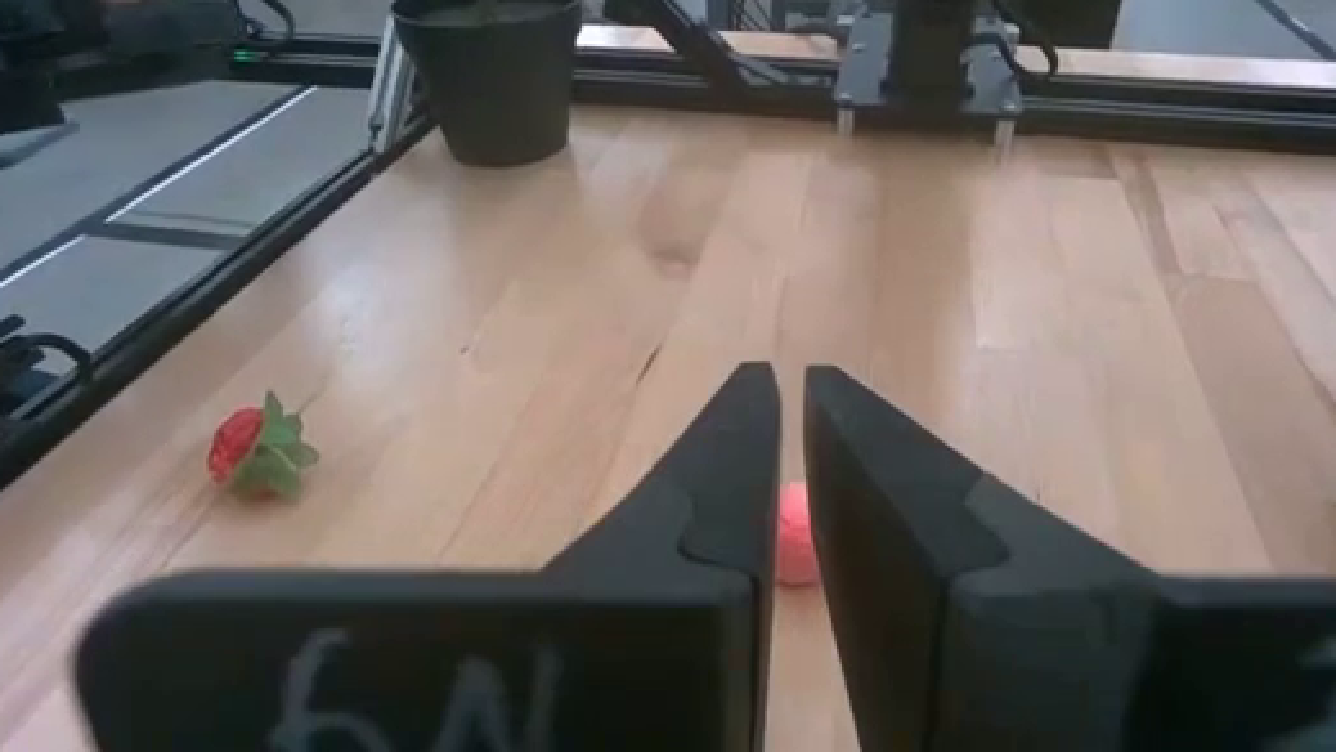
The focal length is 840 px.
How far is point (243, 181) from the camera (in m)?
2.414
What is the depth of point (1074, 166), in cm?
53.8
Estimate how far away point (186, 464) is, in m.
0.339
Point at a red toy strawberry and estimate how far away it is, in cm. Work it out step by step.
Location: (258, 459)
Endpoints: (232, 491), (294, 416)
Size in pixels = √((294 - 232)² + (491 - 416)²) = 97 px
True size ≈ 3.5 cm
Distance = focal length · true size / size in pixels = 840 · 3.5 / 97 = 30.3 cm
